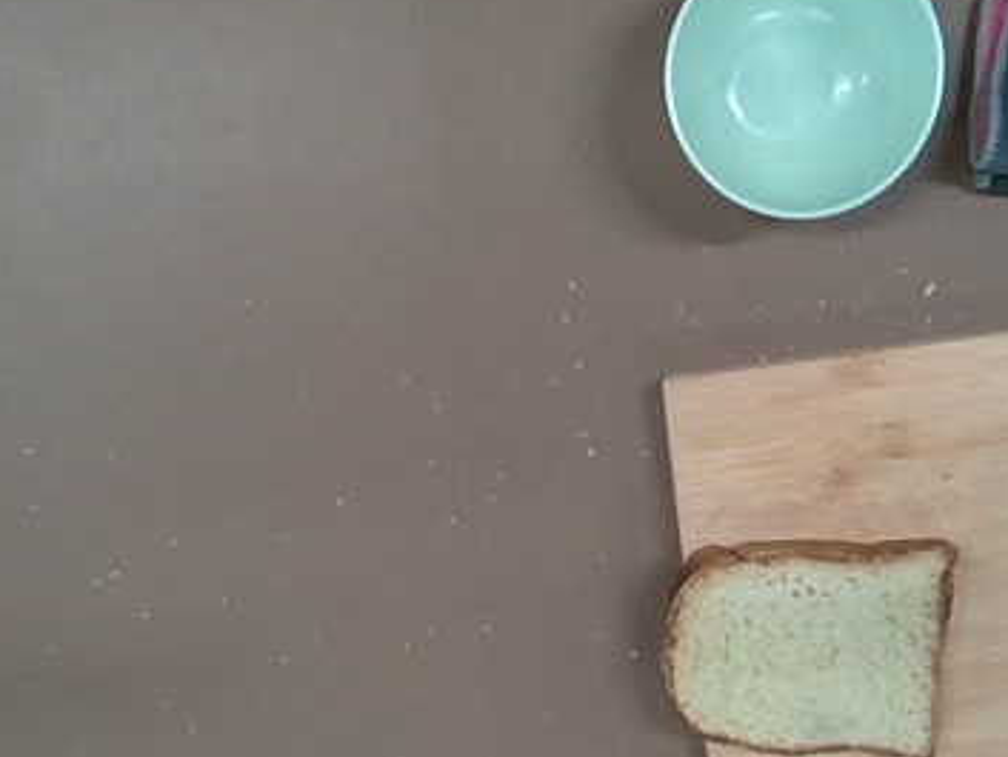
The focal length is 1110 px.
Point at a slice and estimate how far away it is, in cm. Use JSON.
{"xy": [812, 647], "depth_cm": 55.3}
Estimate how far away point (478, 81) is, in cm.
52.6
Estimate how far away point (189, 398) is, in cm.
56.1
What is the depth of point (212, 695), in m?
0.596
